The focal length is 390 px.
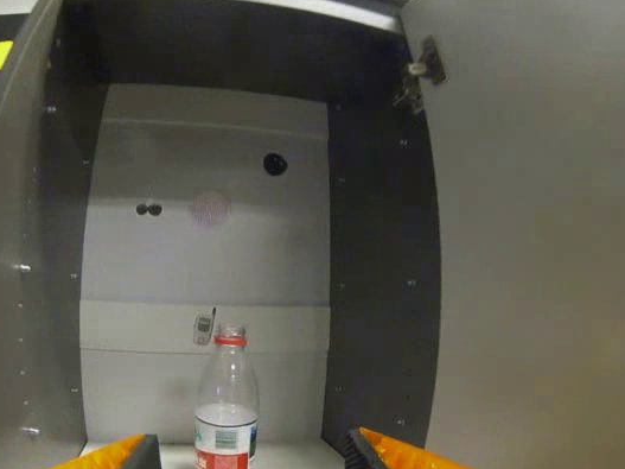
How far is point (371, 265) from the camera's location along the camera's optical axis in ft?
1.441

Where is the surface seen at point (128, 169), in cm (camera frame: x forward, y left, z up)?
(48.1, 25.4, 10.9)

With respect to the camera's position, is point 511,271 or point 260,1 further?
point 260,1

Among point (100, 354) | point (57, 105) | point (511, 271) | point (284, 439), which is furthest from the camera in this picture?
point (284, 439)

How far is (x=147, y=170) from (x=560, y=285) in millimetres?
502

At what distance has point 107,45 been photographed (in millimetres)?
363

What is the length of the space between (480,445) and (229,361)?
9.36 inches

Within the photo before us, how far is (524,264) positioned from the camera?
0.748 feet

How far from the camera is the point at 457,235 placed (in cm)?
29.8

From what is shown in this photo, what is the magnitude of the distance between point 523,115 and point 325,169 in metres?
0.387

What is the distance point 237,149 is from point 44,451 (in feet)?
1.671

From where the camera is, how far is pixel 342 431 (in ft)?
1.470

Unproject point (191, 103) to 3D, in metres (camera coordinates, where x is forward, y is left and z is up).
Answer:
(0.531, 0.177, 0.231)

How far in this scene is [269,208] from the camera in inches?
21.50

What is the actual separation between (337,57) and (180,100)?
0.251 metres

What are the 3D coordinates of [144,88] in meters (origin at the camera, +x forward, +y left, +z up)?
(0.507, 0.249, 0.263)

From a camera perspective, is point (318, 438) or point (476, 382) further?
point (318, 438)

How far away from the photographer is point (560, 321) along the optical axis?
19.3 centimetres

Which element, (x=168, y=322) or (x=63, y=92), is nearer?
(x=63, y=92)

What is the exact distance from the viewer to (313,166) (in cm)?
58.5

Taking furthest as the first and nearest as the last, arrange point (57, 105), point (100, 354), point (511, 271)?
point (100, 354) → point (57, 105) → point (511, 271)

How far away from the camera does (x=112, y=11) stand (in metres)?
0.285

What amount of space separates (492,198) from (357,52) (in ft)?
0.920
